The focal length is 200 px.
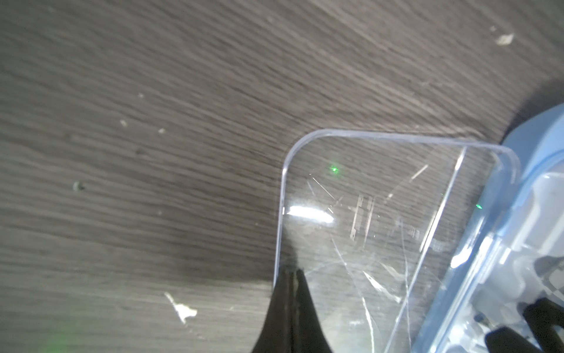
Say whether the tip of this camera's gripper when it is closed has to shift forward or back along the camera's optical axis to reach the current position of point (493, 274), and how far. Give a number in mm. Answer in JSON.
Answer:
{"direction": "forward", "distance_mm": 22}

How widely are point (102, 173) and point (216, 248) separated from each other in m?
0.049

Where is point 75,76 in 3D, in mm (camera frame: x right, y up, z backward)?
(-61, 26, -57)

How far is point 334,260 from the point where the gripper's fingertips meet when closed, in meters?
0.027

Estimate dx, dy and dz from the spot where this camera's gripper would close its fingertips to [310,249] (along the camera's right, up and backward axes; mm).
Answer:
(12, 15, 0)

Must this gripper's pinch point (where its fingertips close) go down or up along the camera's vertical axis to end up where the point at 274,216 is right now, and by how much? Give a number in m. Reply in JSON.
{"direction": "up", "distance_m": 0.032}

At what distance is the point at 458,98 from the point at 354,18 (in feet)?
0.181

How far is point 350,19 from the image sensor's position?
6.5 cm

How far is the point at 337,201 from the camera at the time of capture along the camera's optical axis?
89mm

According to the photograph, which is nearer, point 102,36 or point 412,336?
point 102,36

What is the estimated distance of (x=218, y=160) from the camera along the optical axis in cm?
7.3

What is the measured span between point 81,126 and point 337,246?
0.355ft

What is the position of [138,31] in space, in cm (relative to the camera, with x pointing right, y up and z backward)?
(-4.2, 3.8, -5.6)

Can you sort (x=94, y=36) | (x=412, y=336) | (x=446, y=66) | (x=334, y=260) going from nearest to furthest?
1. (x=94, y=36)
2. (x=446, y=66)
3. (x=334, y=260)
4. (x=412, y=336)

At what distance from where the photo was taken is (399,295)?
0.115 meters

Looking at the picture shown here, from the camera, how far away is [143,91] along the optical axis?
62 mm

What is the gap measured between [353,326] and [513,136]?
12.5 centimetres

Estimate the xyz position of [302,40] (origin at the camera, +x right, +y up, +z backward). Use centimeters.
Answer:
(0.6, 4.0, -6.5)

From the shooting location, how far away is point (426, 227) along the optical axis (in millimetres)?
101

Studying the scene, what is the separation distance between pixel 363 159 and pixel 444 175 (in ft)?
0.146

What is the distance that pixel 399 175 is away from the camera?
0.090 meters

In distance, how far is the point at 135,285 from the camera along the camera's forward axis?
84 mm

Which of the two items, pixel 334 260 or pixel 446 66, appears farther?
pixel 334 260

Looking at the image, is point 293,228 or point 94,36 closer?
point 94,36

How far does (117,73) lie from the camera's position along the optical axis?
0.059 m

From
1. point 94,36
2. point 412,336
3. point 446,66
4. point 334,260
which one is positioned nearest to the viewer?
point 94,36

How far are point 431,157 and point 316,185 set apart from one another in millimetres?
54
